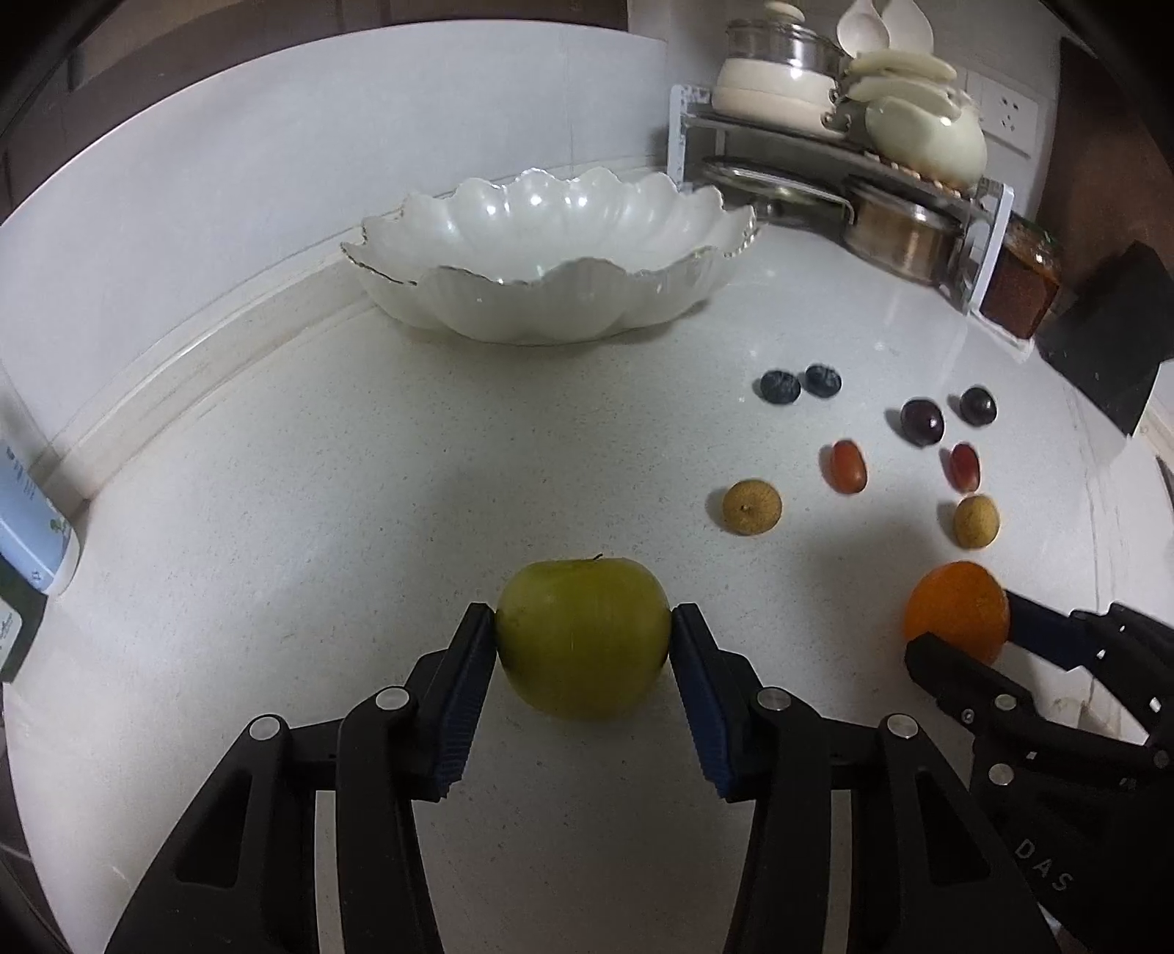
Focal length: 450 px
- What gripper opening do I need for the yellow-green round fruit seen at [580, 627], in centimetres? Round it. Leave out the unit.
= 4
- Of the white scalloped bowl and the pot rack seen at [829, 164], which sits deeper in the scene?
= pot rack
